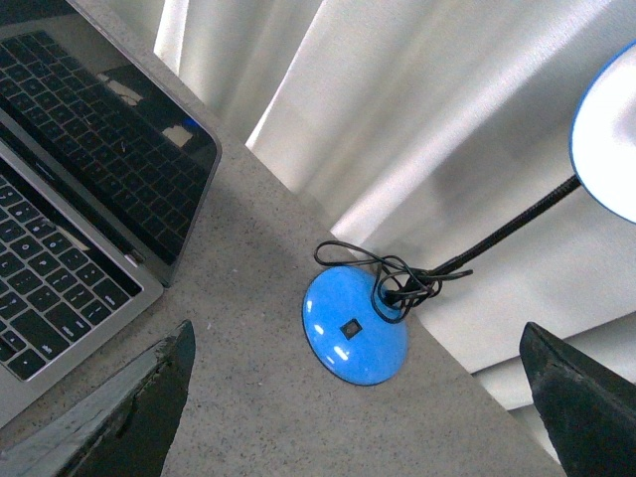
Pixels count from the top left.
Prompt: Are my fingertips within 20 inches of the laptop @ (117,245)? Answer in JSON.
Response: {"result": true}

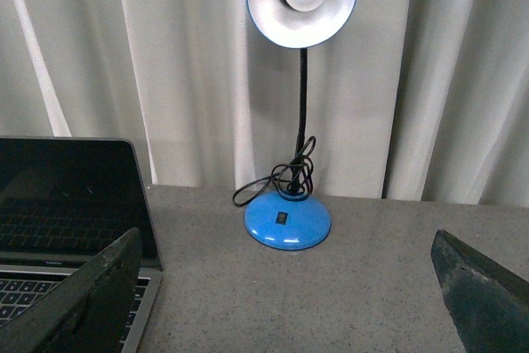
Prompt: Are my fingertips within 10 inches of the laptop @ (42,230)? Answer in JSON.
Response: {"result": false}

